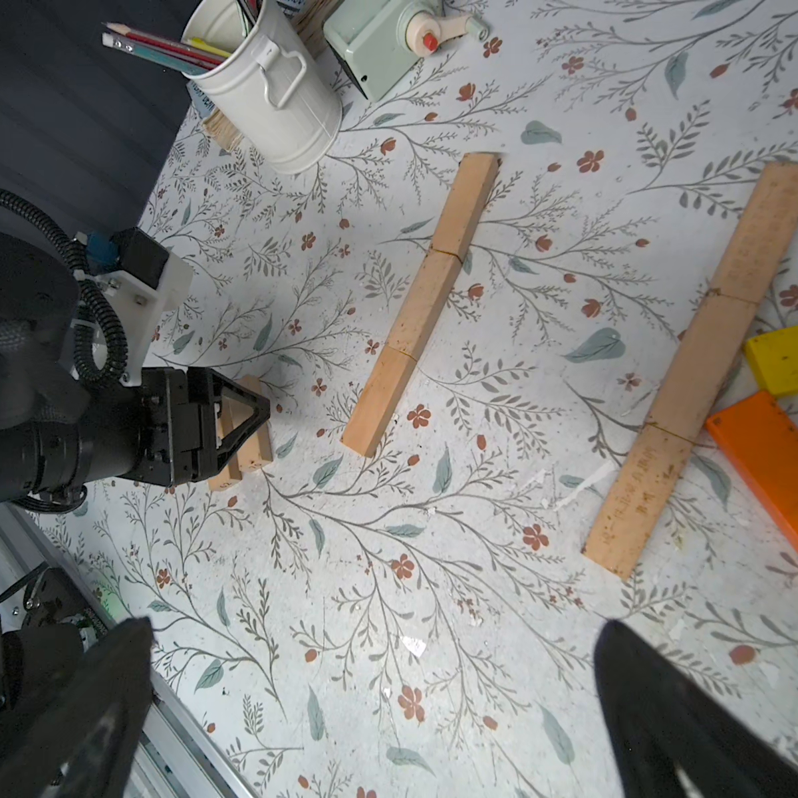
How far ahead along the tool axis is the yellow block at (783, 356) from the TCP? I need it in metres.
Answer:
0.145
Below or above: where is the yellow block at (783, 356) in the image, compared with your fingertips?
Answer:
above
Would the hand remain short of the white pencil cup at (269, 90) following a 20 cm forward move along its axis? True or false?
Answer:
true
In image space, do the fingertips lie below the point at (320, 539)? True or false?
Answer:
true
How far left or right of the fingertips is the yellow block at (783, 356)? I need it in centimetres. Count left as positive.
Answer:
-20.1
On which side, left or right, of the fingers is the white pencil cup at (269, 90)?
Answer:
left
